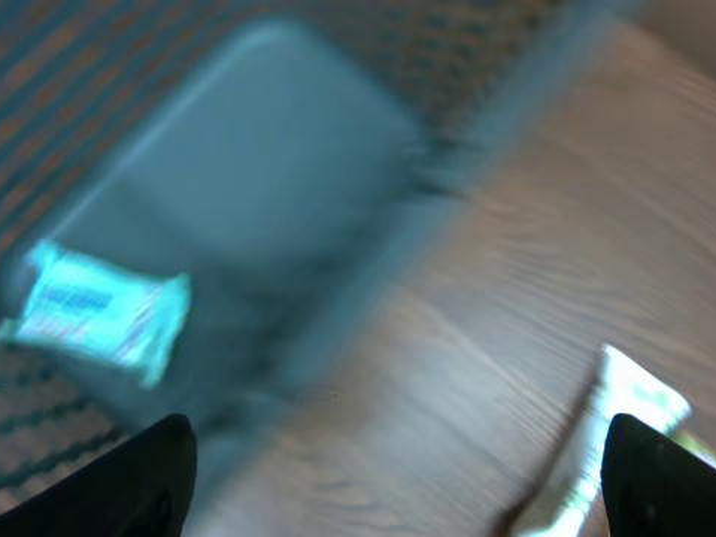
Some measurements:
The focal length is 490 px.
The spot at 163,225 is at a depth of 42.4 centimeters.
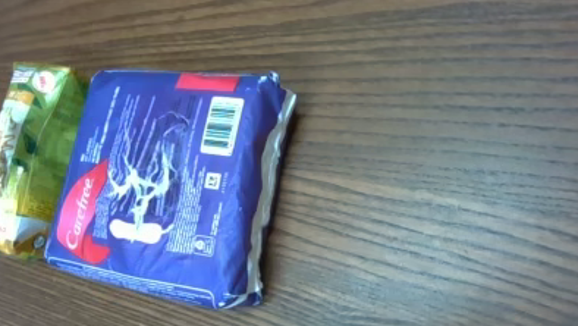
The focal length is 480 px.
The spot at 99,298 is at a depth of 31.6 centimeters.
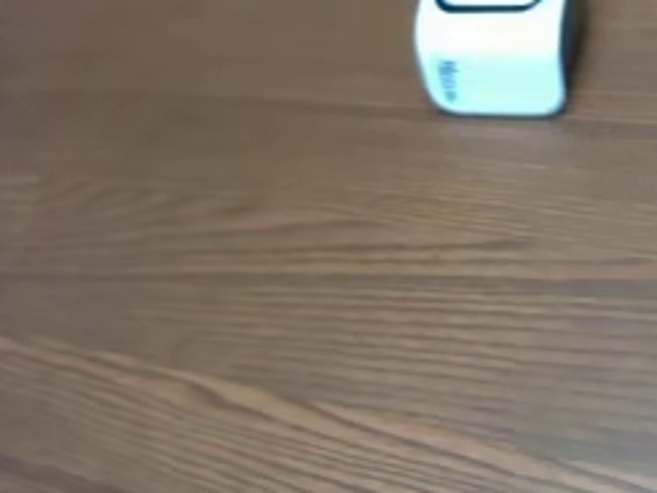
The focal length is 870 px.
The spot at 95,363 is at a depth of 54.8 centimeters.
